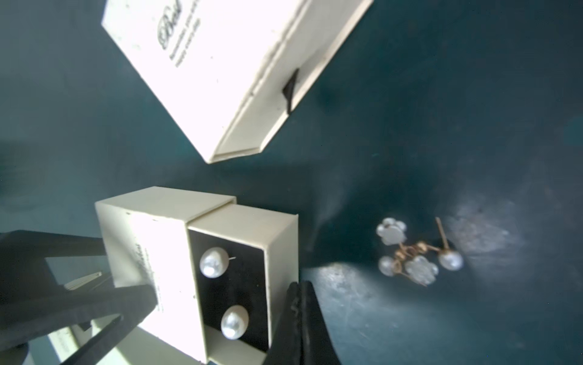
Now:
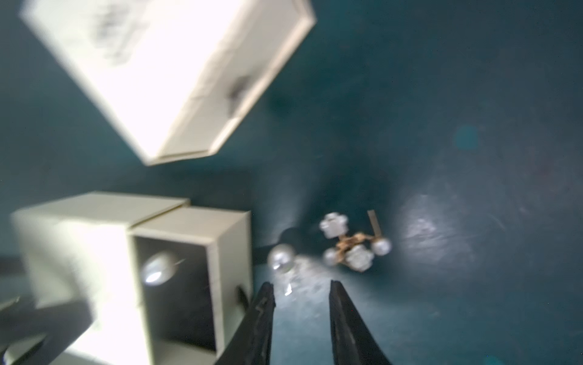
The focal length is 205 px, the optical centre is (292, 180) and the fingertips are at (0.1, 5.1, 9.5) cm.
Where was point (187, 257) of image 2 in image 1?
[238, 255]
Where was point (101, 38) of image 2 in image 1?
[166, 39]
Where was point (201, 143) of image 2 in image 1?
[252, 141]
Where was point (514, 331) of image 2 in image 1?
out of view
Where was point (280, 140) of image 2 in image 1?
[332, 135]
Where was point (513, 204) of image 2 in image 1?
out of view
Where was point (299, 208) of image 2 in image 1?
[353, 210]
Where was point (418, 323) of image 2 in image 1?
[492, 350]
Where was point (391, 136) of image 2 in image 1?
[468, 130]
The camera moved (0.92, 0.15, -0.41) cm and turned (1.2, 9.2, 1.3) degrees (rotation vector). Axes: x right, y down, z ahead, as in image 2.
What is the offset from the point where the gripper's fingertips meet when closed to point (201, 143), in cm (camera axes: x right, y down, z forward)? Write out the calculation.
Same point in image 1: (252, 141)
Lens distortion: small
Corrected for the turn = (252, 141) rotated by (-1.2, -9.2, -1.3) degrees = (216, 145)
Parallax in x = 216 - 201 = 15 px
Pixels from centre = 216 - 292 = -76 px
Depth = (focal length · move right - pixels from centre · move ahead) / parallax = (205 · 0.92 - (-76) · (-0.41)) / 15 = (188.6 - 31.16) / 15 = 157.44 / 15 = 10.5 cm
Right of the camera ≈ -4.7 cm
Down from the camera ≈ -1.7 cm
Offset = (right, down, depth) - fingertips = (-4.7, -1.7, 10.5) - (0.1, 5.1, 9.5) = (-4.8, -6.8, 1.0) cm
Between the fingers? no
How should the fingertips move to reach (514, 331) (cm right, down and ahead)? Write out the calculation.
Same point in image 1: out of view, so can't triangulate
Depth ≈ 9.2 cm
Right of the camera ≈ 10.1 cm
Down from the camera ≈ 6.4 cm
Offset = (right, down, depth) - fingertips = (10.1, 6.4, 9.2) - (0.1, 5.1, 9.5) = (10.0, 1.3, -0.3) cm
Between the fingers? no
